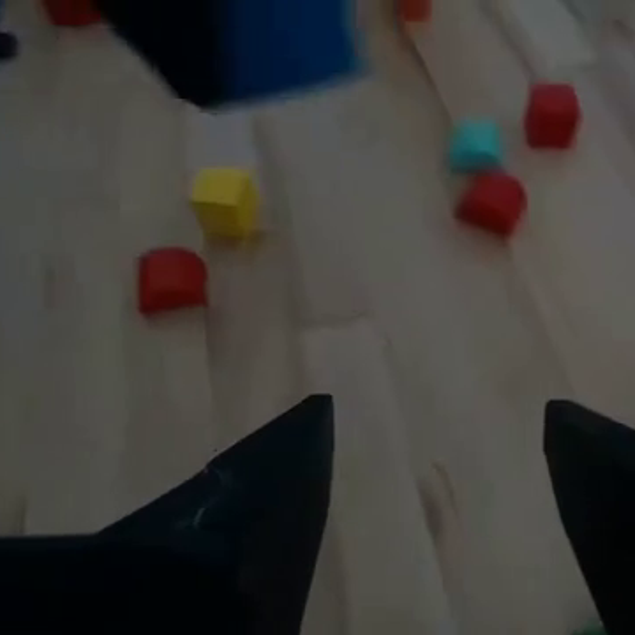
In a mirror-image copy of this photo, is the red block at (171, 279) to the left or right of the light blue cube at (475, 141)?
right
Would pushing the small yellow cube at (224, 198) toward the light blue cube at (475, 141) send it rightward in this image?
yes
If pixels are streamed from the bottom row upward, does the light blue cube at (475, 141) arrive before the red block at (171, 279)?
no
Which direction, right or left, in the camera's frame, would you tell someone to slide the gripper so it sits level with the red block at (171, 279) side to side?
left
